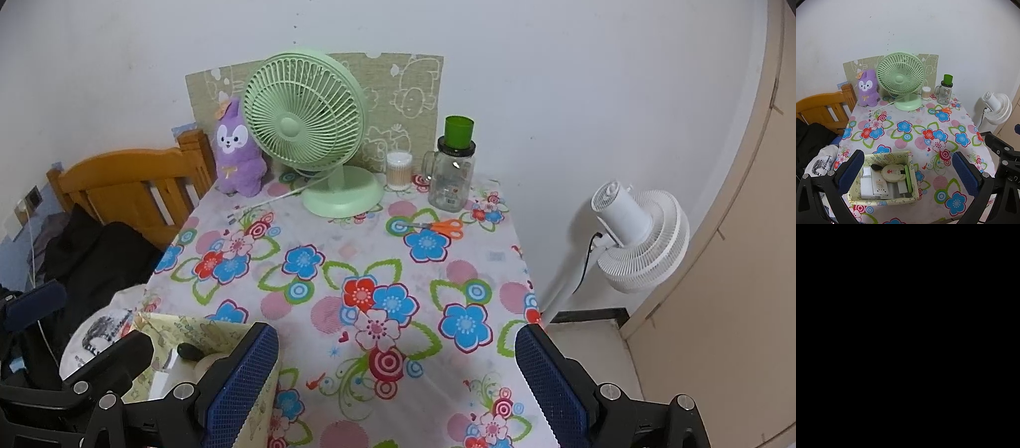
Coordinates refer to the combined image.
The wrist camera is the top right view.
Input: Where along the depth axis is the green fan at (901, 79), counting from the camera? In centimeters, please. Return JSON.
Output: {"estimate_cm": 43}
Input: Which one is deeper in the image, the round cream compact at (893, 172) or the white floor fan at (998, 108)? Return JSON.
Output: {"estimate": "white floor fan"}
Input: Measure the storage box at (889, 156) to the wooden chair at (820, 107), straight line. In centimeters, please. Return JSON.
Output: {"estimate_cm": 77}
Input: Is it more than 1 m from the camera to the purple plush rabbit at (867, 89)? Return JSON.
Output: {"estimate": false}
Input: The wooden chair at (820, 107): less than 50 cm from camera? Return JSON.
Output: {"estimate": false}
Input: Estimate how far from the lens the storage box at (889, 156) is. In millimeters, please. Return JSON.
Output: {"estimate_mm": 301}
